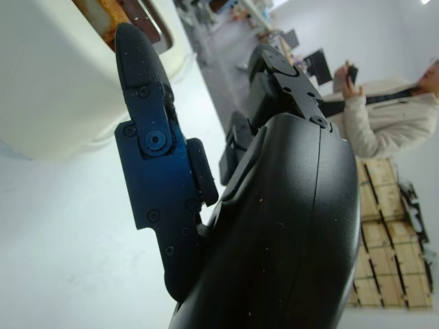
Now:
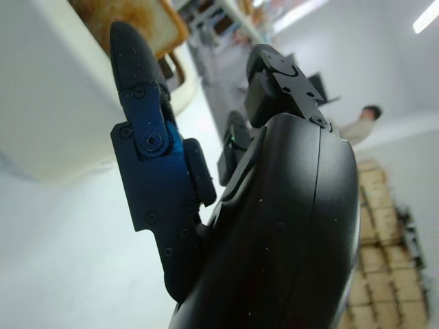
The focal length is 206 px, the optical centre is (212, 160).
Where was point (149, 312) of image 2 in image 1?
[153, 285]
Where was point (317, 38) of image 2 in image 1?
[319, 11]
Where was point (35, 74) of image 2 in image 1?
[14, 40]
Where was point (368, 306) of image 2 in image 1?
[372, 279]
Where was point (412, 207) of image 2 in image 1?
[415, 184]
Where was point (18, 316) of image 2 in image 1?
[21, 290]
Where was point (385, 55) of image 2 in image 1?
[389, 27]
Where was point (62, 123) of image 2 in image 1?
[46, 93]
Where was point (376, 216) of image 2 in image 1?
[379, 193]
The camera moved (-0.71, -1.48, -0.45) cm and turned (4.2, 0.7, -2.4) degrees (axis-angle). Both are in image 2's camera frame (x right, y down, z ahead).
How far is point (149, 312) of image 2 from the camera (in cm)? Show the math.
In image 1: (153, 285)
Lens distortion: small
Corrected for the turn = (153, 285) rotated by (-4.2, -0.7, 2.4) degrees = (141, 304)
Disparity in x = 141 - 149 = -8 px, too small to triangulate
Depth ≈ 26.9 cm
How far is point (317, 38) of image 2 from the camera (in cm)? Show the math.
In image 1: (319, 11)
Lens distortion: small
Corrected for the turn = (319, 11) rotated by (-4.2, -0.7, 2.4) degrees = (316, 38)
Disparity in x = 316 - 317 = -1 px, too small to triangulate
Depth ≈ 308.5 cm
